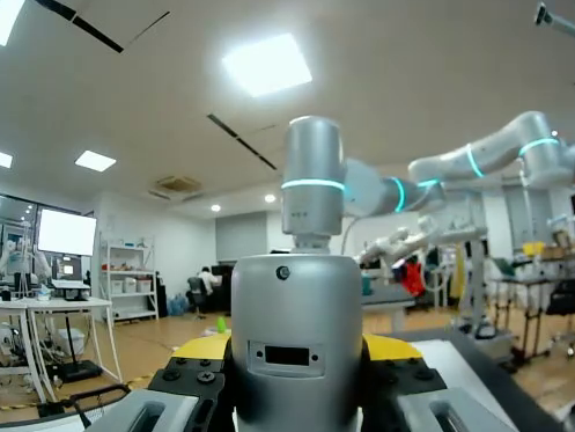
Euclidean distance the surface at (x=176, y=292) to the surface at (x=392, y=126) ... 5.2 meters.
sensor-to-surface at (x=392, y=126) distance ... 2.8 meters.
depth at the surface at (x=130, y=219) ... 4.4 meters.
the surface at (x=461, y=53) observed depth ... 1.4 meters.
farther of the surface at (x=176, y=292) and the surface at (x=437, y=277) ... The surface at (x=176, y=292).
the surface at (x=188, y=298) distance to camera ... 4.7 meters.
distance camera to the surface at (x=197, y=292) ... 4.8 meters.
